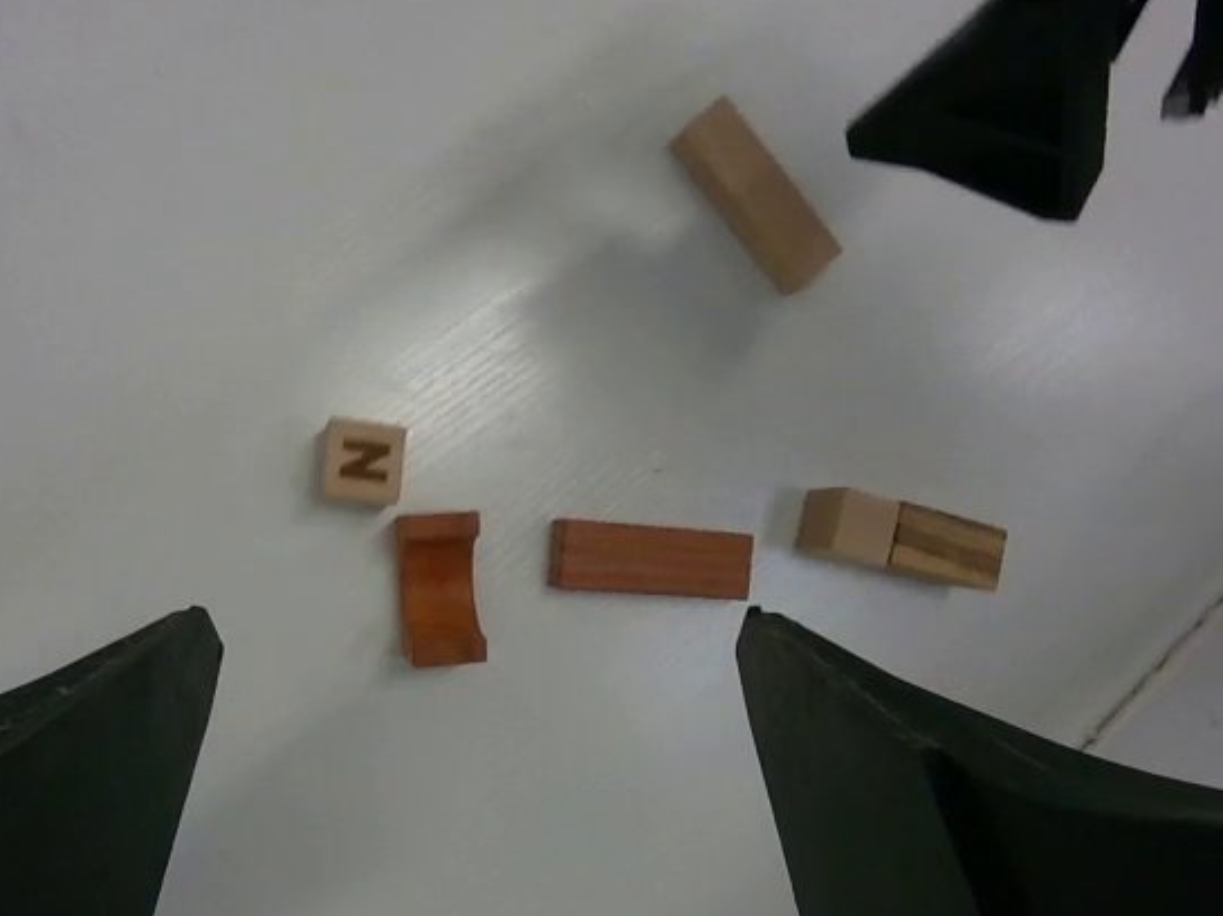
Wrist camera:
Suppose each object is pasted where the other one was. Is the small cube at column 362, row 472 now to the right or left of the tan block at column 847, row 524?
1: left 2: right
2
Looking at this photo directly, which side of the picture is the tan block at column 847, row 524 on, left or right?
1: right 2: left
1
